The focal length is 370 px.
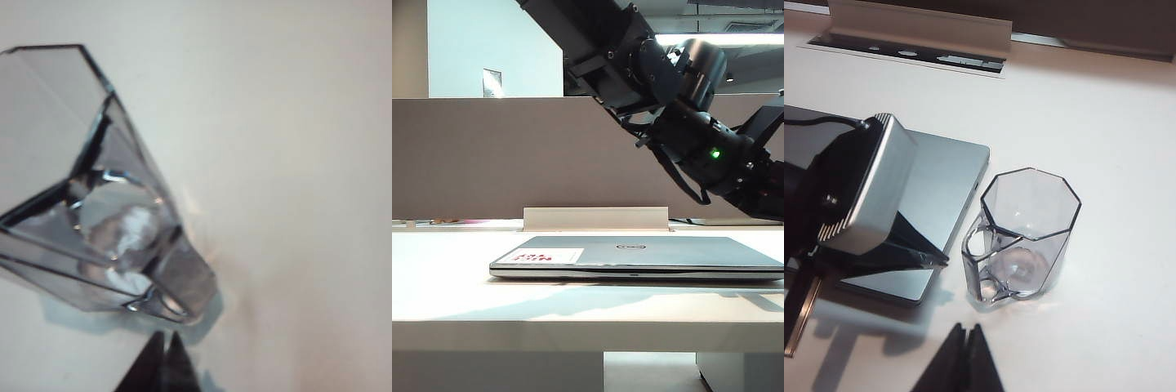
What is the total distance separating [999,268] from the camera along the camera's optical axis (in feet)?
1.041

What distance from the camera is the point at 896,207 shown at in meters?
0.187

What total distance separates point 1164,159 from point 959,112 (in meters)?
0.301

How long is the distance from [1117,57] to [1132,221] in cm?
42.4

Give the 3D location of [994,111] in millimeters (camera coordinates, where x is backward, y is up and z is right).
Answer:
(-569, 130, 22)

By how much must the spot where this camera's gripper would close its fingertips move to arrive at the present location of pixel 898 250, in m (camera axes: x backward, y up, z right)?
(-0.167, -0.001, -0.054)

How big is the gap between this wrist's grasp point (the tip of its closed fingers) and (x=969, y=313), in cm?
25.1

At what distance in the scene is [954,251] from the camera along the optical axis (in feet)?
1.262

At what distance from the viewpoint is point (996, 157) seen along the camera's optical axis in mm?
491

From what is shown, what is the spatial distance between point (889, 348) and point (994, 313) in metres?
0.092

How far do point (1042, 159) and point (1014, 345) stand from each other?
0.827ft

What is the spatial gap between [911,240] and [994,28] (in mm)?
548

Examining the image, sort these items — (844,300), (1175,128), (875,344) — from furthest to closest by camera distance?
1. (1175,128)
2. (844,300)
3. (875,344)

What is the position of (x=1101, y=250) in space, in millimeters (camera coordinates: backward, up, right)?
(-387, -58, 128)

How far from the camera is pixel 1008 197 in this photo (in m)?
0.337

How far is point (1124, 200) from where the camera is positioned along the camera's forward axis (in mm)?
438

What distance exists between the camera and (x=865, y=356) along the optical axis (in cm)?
31.2

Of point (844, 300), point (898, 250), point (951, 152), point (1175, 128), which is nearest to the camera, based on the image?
point (898, 250)

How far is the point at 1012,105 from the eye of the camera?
58.1cm

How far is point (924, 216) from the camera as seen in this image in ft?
1.282

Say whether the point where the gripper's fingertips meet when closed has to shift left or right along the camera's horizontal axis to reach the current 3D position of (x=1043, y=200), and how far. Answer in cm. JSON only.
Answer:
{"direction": "right", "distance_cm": 6.0}

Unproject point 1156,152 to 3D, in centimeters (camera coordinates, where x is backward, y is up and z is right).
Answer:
(-50.3, 6.1, 24.5)

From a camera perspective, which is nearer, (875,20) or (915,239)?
(915,239)

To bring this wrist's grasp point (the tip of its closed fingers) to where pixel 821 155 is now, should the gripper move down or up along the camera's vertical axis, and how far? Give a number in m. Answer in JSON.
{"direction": "up", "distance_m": 0.060}

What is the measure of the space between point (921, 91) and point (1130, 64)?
0.395m

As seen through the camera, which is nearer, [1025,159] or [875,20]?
[1025,159]

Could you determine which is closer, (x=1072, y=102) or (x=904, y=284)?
(x=904, y=284)
